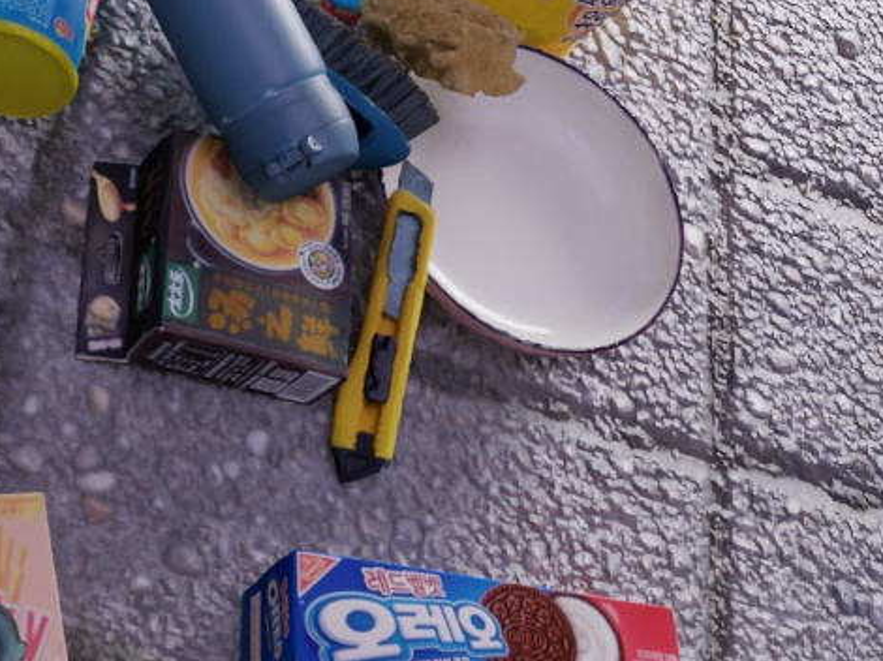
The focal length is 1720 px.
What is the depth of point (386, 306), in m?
0.856
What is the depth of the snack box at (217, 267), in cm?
85.1
